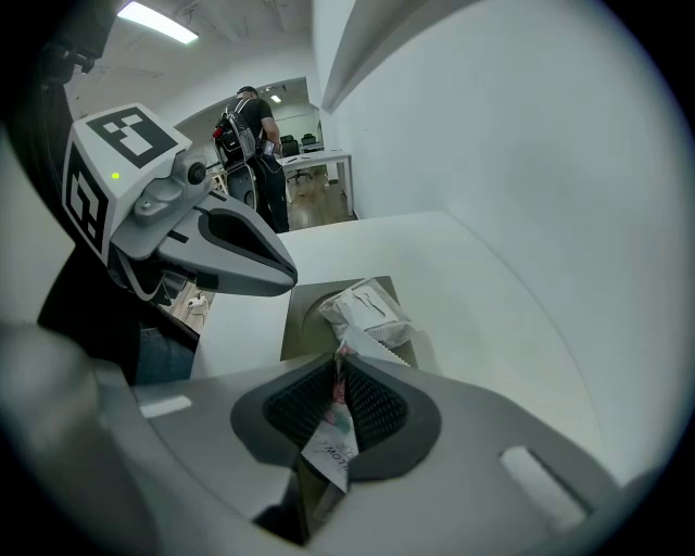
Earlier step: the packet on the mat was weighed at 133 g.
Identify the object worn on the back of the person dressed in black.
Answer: It is a backpack.
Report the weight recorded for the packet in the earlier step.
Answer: 133 g
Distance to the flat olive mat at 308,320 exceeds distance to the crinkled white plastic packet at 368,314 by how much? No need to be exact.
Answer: 21 millimeters.
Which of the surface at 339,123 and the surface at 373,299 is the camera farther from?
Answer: The surface at 339,123.
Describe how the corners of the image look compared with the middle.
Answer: The corners are dark, while the middle is brightly lit.
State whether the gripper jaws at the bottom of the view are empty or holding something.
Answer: Holding something
